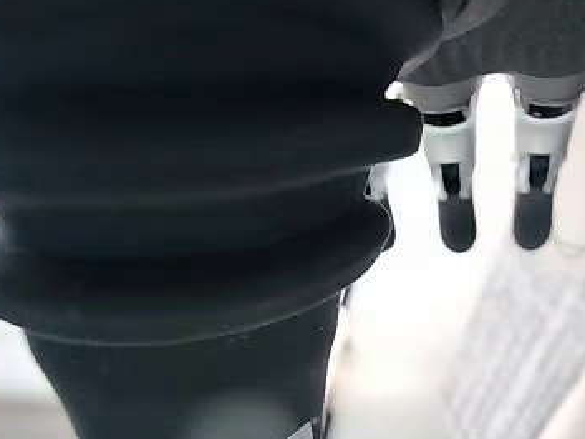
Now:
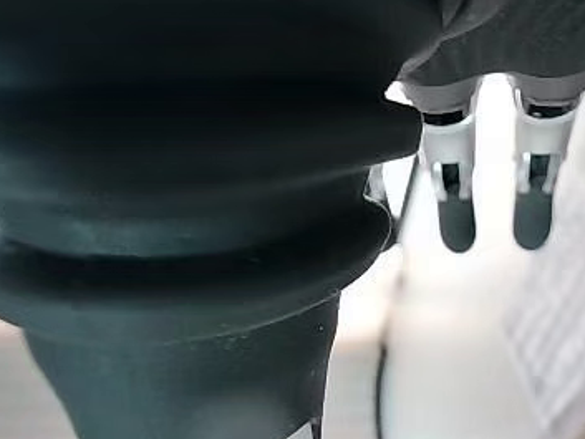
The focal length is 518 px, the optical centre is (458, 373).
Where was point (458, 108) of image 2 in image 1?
on the gripper
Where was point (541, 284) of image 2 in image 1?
[474, 355]
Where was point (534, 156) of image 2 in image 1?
on the gripper
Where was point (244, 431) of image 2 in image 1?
on the gripper
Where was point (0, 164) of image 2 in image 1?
on the gripper
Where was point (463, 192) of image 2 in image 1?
on the gripper
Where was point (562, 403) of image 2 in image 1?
out of view
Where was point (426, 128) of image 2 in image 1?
on the gripper
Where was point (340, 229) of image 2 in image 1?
on the gripper
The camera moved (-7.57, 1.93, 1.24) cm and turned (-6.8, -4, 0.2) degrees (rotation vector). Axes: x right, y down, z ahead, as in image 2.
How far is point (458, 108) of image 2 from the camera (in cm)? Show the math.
In image 1: it moves with the camera, so can't triangulate
Estimated depth ≈ 12.5 cm
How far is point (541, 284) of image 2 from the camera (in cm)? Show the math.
In image 1: (474, 355)
Lens distortion: small
With the camera's turn undone = (474, 355) rotated by (6.8, 4, -0.2) degrees = (511, 293)
Shift in x = 511 − 541 = -30 px
Pixels from centre = 511 − 458 = 53 px
Depth = (focal length × move right − pixels from centre × move ahead) / shift = (518 × (-7.57) − 53 × 1.24) / (-30) = (-3921.26 − 65.72) / (-30) = -3986.98 / (-30) = 132.9 cm
